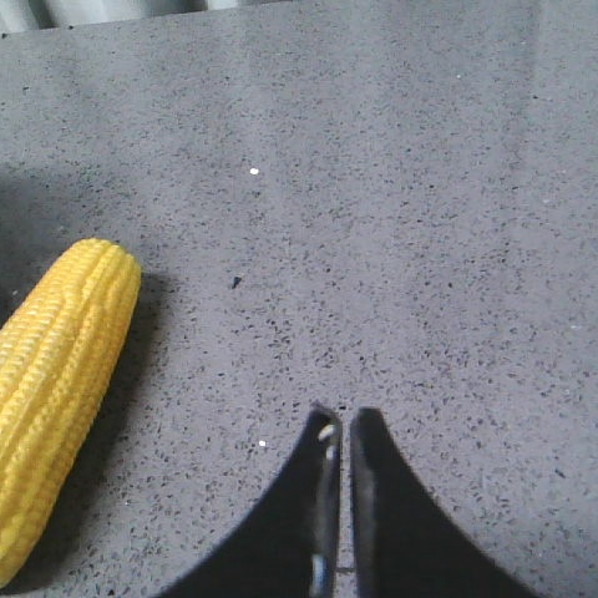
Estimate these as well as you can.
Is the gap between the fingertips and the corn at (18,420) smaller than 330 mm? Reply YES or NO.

YES

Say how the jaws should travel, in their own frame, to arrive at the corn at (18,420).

118 mm left / 53 mm down / 96 mm forward

